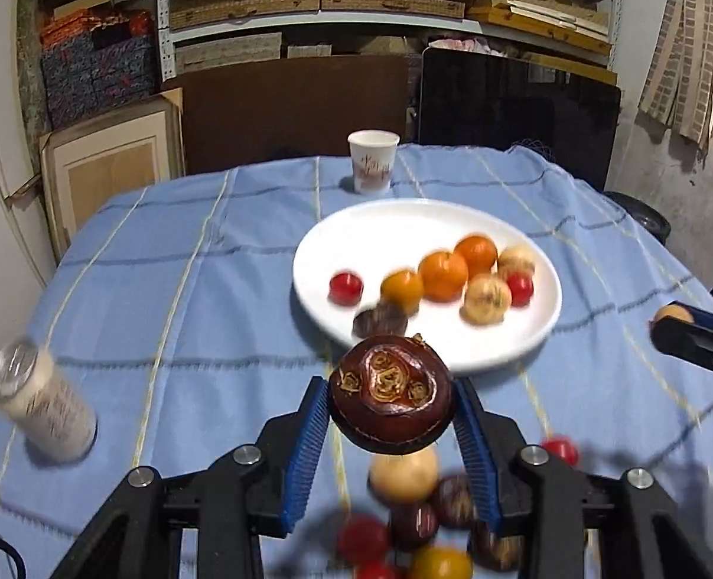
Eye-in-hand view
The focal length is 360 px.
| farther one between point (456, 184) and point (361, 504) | point (456, 184) |
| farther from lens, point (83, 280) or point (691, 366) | point (83, 280) |
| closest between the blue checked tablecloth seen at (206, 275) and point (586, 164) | blue checked tablecloth seen at (206, 275) |
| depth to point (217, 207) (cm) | 50.0 |
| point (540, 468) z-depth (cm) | 6.4 |
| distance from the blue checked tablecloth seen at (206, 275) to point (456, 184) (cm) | 40.6 |
